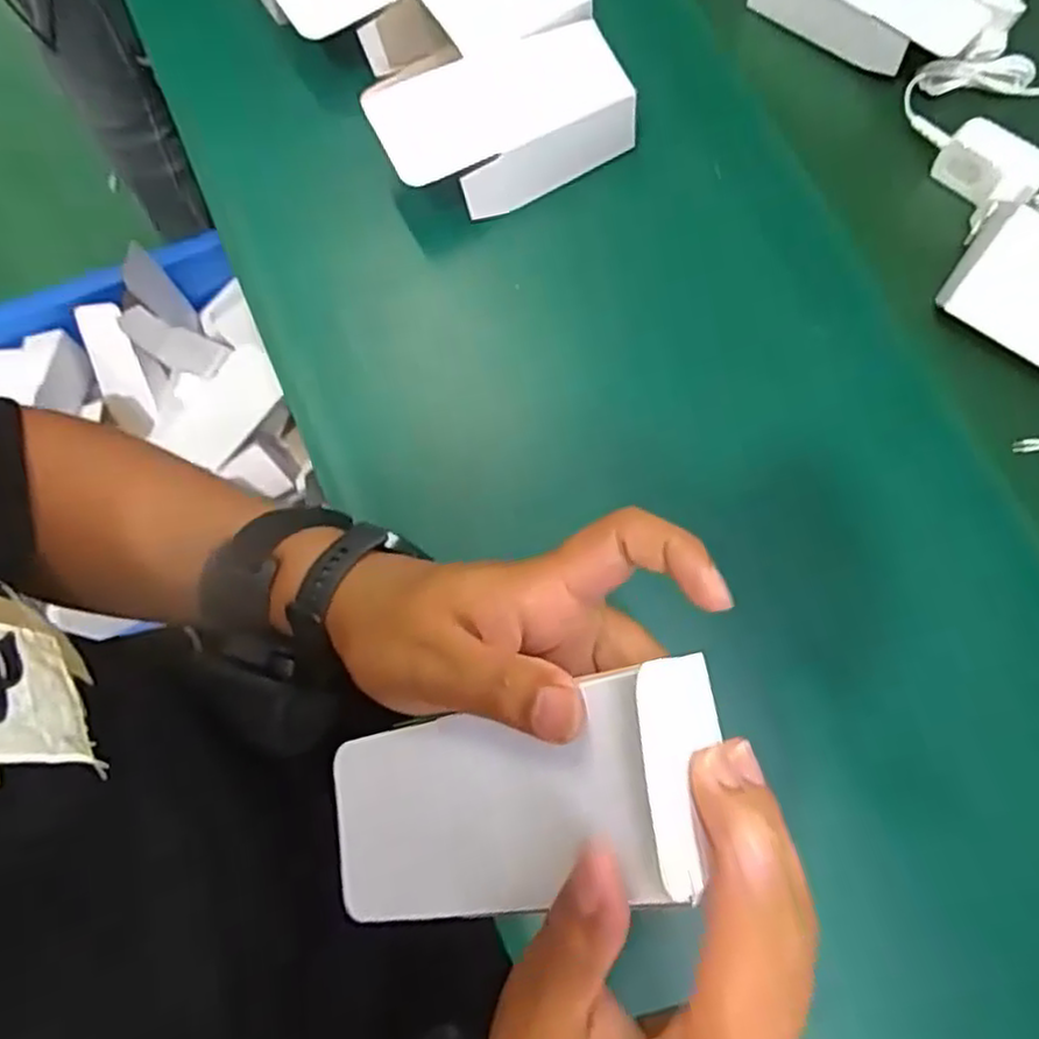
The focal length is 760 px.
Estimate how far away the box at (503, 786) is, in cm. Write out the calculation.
Edge pixels: (333, 767), (723, 738)
Real size: about 13.2 cm
Apparent size = sqrt((723 - 333)^2 + (767 - 738)^2) = 391 px
Depth = focal length * real size / apparent size = 760 * 13.2 / 391 = 25.7 cm
